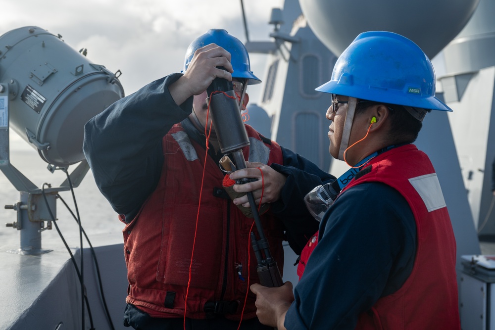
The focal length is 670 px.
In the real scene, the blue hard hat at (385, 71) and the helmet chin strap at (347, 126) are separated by 0.16 m, point to point.
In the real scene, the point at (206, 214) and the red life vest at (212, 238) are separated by 0.07 m, point to point.
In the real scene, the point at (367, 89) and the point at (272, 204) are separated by 0.44 m, point to point.
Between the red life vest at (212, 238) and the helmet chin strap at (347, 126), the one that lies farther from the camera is the red life vest.
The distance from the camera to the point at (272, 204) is 1.85 m.
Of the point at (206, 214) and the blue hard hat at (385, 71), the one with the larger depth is the point at (206, 214).
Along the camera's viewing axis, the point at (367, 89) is 1.58 m out.
